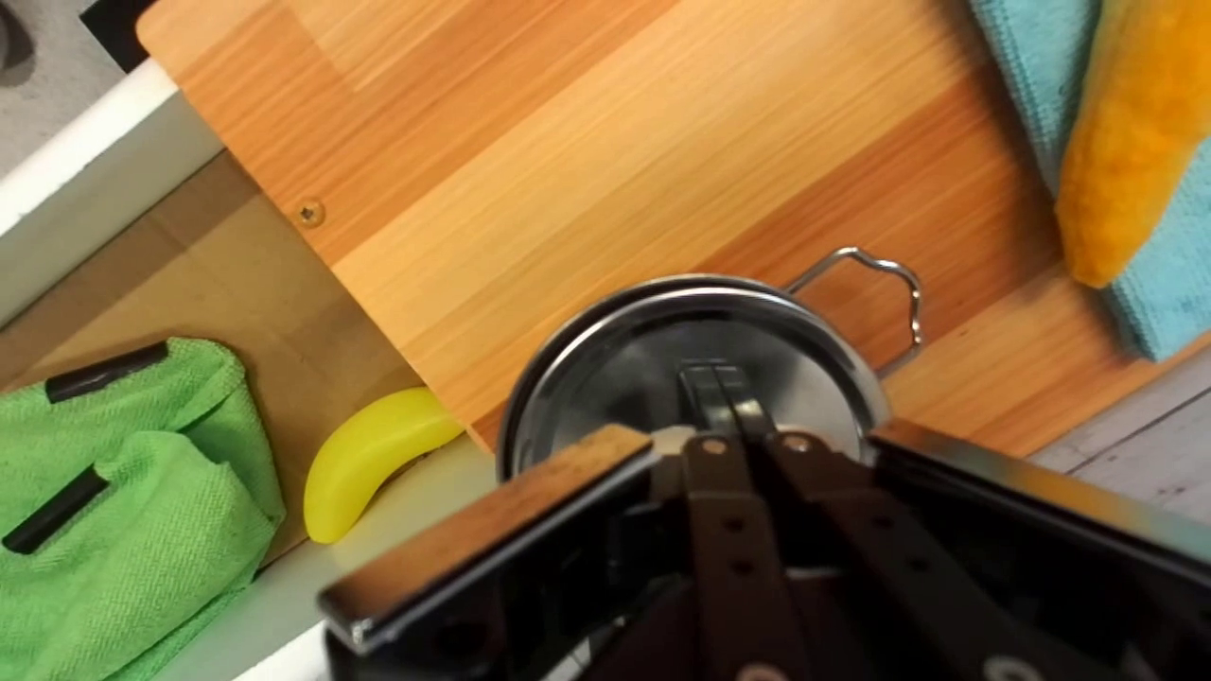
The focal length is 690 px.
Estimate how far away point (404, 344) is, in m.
0.200
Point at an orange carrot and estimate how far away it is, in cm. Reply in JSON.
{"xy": [1125, 171], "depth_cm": 15.9}
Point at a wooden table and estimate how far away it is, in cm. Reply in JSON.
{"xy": [569, 171], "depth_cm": 18.8}
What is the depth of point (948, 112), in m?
0.186
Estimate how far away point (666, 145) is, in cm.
18.7
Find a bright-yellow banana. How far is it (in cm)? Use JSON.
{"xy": [377, 463], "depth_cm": 29.1}
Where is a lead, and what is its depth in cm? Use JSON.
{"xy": [614, 369], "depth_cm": 17.4}
